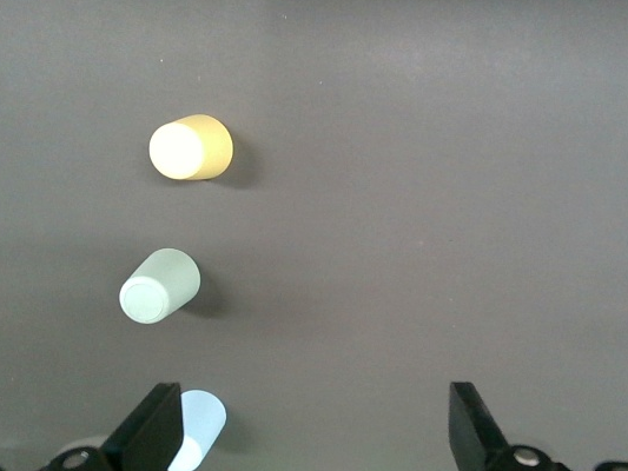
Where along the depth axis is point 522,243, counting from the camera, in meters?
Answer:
0.557
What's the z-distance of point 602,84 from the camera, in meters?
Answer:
0.507
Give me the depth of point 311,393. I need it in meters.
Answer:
0.624
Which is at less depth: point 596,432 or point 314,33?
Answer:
point 314,33
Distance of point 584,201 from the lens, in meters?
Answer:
0.540
